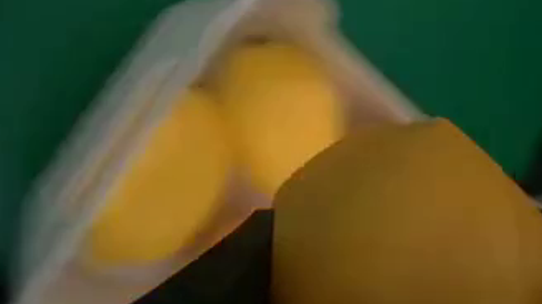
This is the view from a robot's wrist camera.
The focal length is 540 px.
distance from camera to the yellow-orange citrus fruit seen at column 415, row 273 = 7.0 cm
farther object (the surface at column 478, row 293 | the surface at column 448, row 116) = The surface at column 448, row 116
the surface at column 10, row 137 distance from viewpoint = 22.3 cm
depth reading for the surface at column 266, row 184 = 21.0 cm
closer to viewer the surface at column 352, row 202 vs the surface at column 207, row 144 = The surface at column 352, row 202
